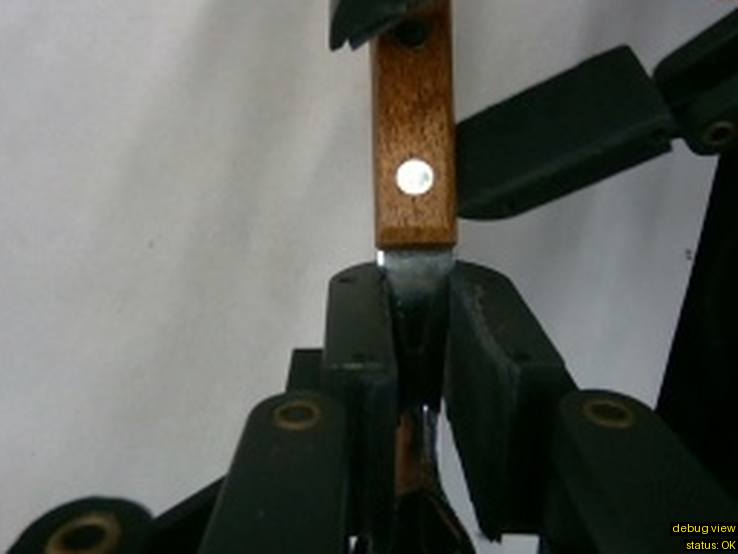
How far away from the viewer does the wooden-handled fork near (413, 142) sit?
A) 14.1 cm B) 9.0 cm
B

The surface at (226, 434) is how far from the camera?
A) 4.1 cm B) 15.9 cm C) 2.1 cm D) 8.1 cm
B

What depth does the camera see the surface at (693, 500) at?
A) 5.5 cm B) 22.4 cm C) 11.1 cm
A

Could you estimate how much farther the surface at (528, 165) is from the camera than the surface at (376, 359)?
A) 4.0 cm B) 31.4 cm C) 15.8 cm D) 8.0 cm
A

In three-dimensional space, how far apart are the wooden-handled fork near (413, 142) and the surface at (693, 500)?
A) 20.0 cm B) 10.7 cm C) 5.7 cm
C

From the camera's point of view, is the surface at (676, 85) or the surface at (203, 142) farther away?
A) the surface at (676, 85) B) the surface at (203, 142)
B

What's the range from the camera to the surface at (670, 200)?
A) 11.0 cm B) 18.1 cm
B

